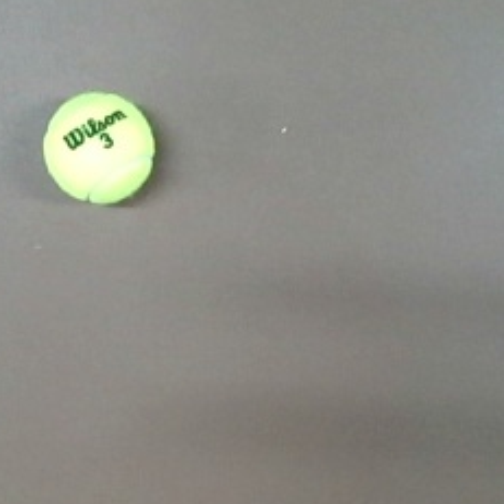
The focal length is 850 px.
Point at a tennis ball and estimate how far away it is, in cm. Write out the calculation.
Position in the image: (101, 145)
Opposite edges: (99, 92), (99, 204)
Size in pixels = 204 - 92 = 112 px
Actual size ≈ 6.7 cm
Depth = focal length × actual size / size in pixels = 850 × 6.7 / 112 = 50.8 cm
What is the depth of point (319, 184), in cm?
57.5
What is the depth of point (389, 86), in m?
0.564
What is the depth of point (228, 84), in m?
0.560
